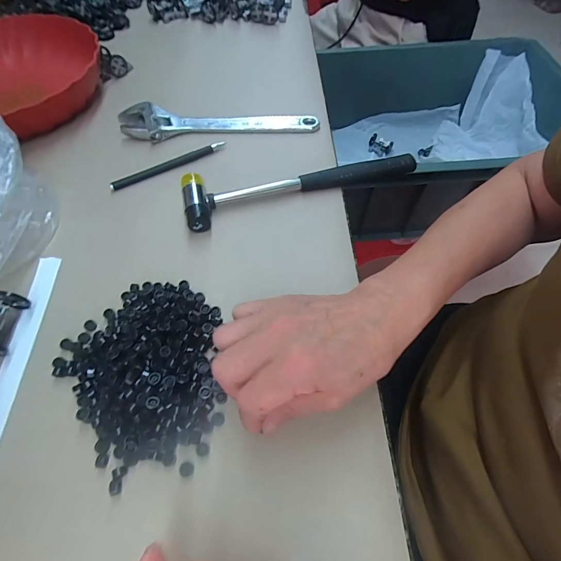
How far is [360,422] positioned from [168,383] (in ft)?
0.467

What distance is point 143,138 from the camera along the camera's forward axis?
0.401 metres

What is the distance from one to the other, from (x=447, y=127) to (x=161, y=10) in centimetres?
60.4

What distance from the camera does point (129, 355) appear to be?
24.9cm

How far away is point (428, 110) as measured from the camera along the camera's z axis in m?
0.742

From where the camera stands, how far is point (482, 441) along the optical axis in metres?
0.240

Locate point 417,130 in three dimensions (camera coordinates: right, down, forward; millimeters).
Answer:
(318, -348, 777)

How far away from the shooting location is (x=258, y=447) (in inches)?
9.35

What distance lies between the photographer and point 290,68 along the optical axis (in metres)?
0.582

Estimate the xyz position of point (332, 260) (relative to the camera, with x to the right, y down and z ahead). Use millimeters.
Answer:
(51, -20, 323)

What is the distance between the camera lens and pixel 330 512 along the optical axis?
8.47 inches

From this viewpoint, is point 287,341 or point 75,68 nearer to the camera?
point 287,341

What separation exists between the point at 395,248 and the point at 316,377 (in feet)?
1.837

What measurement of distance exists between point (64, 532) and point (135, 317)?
0.143 meters

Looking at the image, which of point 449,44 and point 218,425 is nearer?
point 218,425

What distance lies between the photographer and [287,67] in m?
0.584

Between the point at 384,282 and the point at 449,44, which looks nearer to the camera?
the point at 384,282

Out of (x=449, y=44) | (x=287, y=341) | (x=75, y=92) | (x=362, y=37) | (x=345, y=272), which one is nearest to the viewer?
(x=287, y=341)

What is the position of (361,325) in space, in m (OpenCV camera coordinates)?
(0.051, 0.028, 0.211)

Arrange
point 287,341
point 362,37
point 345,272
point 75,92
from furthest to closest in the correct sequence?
point 362,37 → point 75,92 → point 345,272 → point 287,341

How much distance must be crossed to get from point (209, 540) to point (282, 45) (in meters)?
0.663

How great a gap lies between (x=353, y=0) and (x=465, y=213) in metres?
0.904

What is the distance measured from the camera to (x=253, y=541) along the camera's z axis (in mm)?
209
